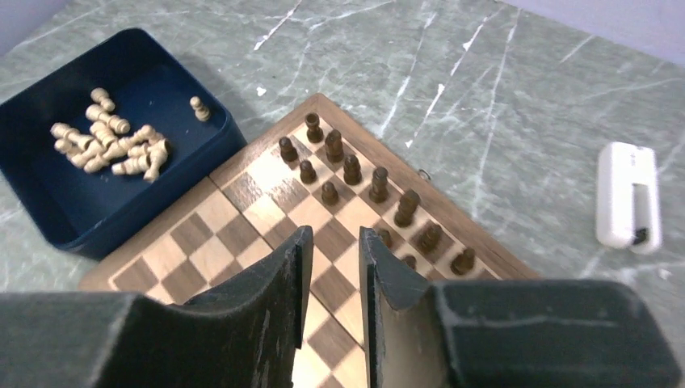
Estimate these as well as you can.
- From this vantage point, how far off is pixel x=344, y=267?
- about 30 centimetres
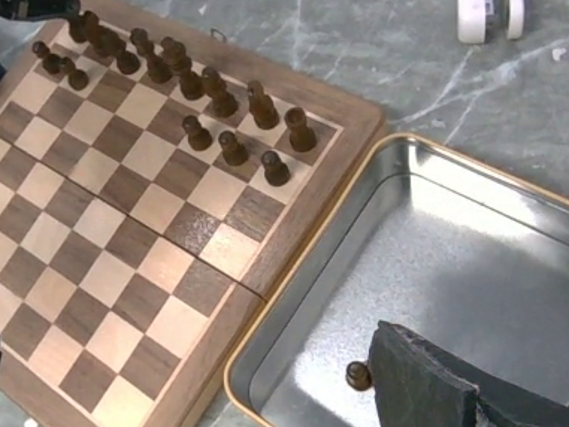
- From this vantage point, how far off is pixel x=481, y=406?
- about 9 centimetres
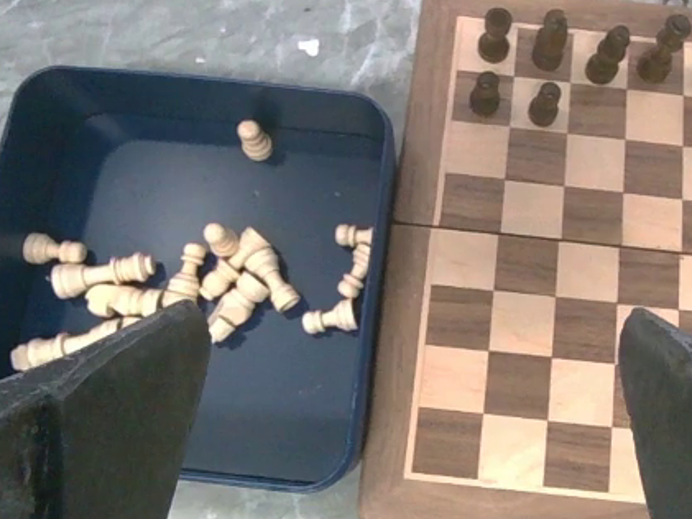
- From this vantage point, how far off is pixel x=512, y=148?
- about 36 centimetres
